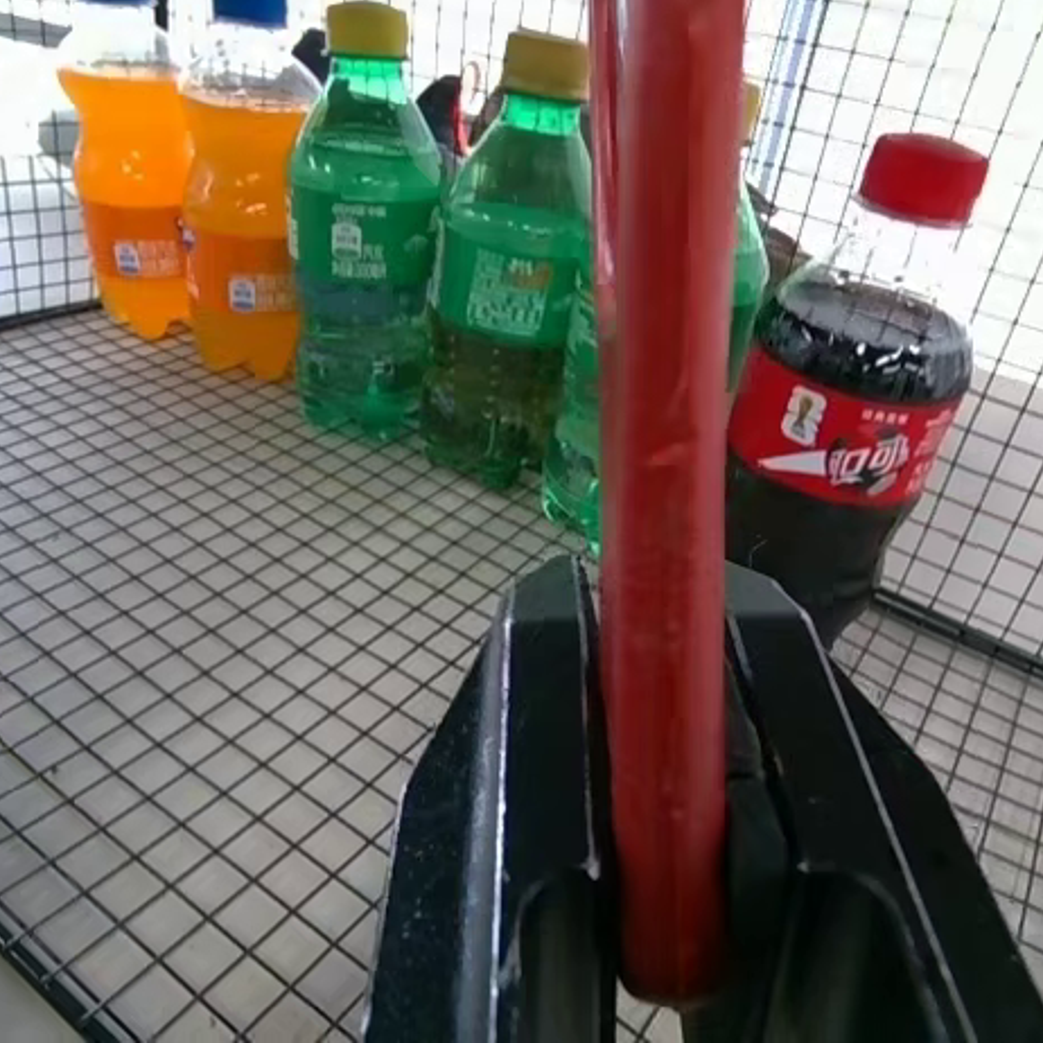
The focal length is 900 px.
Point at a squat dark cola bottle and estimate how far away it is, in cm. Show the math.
Location: (856, 366)
Edges: (755, 332), (950, 420)
Apparent size = √((950 − 755)² + (420 − 332)²) = 214 px
Real size ≈ 5.8 cm
Distance = focal length × real size / apparent size = 900 × 5.8 / 214 = 24.4 cm
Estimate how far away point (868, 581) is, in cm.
27.4
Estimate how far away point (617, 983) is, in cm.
6.2
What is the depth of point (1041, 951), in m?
0.213
